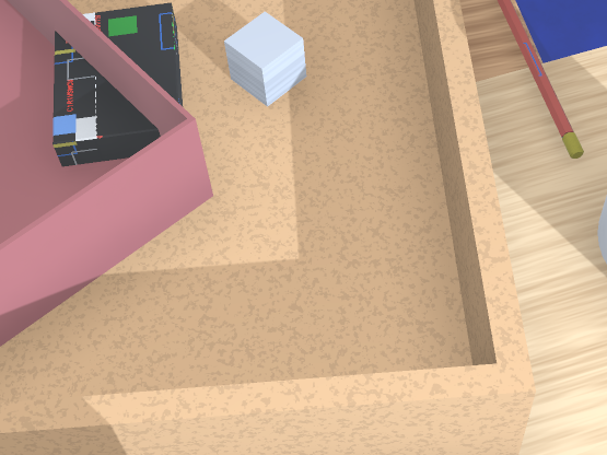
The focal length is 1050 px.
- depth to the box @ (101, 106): 59 centimeters
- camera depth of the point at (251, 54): 59 centimeters
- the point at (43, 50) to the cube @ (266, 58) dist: 15 centimeters
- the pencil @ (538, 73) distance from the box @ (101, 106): 25 centimeters
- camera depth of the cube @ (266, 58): 59 centimeters
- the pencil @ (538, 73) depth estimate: 61 centimeters
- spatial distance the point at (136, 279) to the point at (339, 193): 12 centimeters
